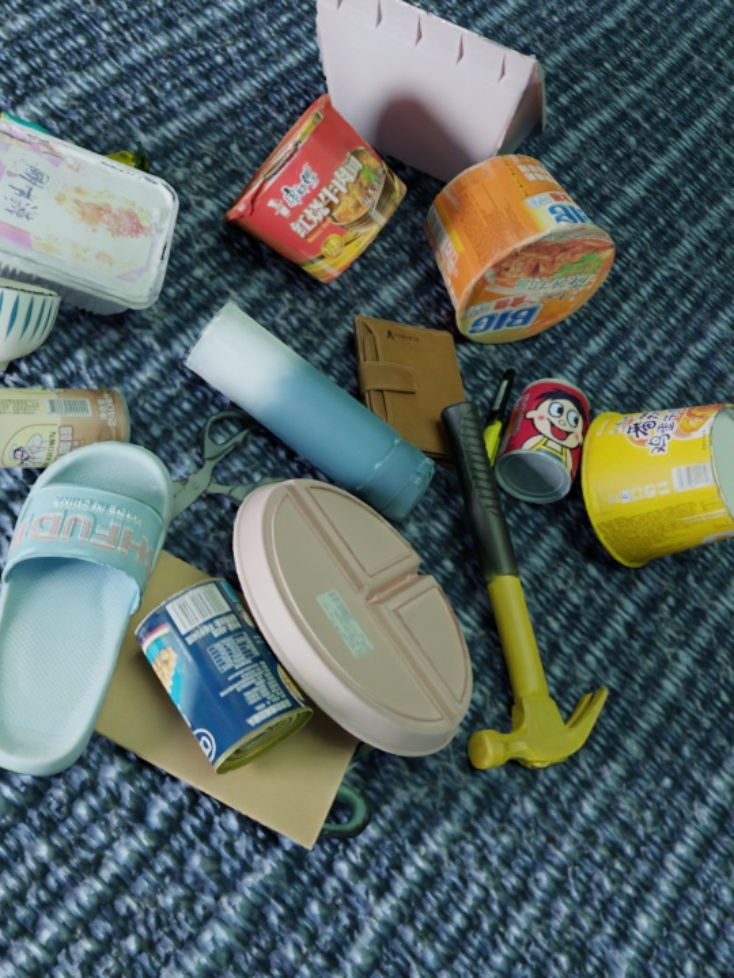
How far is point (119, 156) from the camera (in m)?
1.06
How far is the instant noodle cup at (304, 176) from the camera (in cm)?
108.3
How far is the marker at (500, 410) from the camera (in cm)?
110.8
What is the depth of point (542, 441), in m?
1.05
